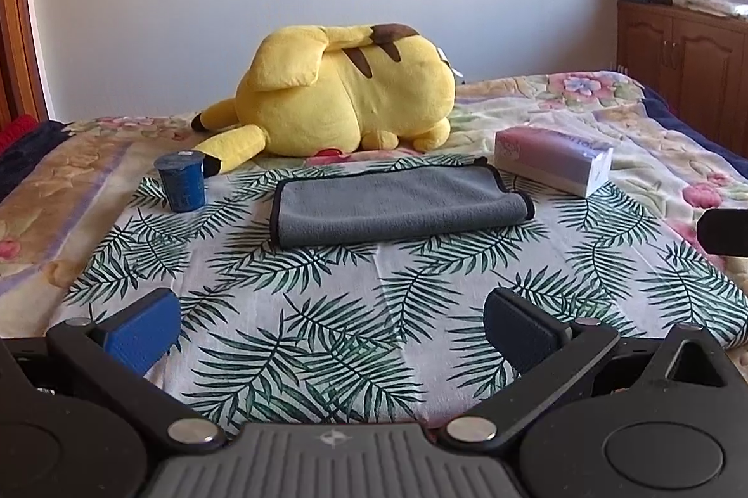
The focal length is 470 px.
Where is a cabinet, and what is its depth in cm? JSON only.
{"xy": [731, 74], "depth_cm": 108.6}
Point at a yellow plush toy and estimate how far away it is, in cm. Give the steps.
Location: (350, 93)
Edge pixels: (319, 25), (331, 153)
Apparent size = √((331 − 319)² + (153 − 25)²) = 129 px
Real size ≈ 22.0 cm
Depth = focal length × real size ÷ apparent size = 470 × 22.0 ÷ 129 = 80.2 cm
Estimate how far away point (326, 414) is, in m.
0.283
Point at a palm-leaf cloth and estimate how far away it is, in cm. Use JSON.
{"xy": [306, 334], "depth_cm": 36.9}
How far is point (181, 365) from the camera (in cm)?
32.7
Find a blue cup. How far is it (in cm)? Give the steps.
Location: (182, 182)
Edge pixels: (179, 152), (181, 213)
Apparent size = √((181 − 179)² + (213 − 152)²) = 61 px
Real size ≈ 7.9 cm
Depth = focal length × real size ÷ apparent size = 470 × 7.9 ÷ 61 = 60.9 cm
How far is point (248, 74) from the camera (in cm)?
74.2
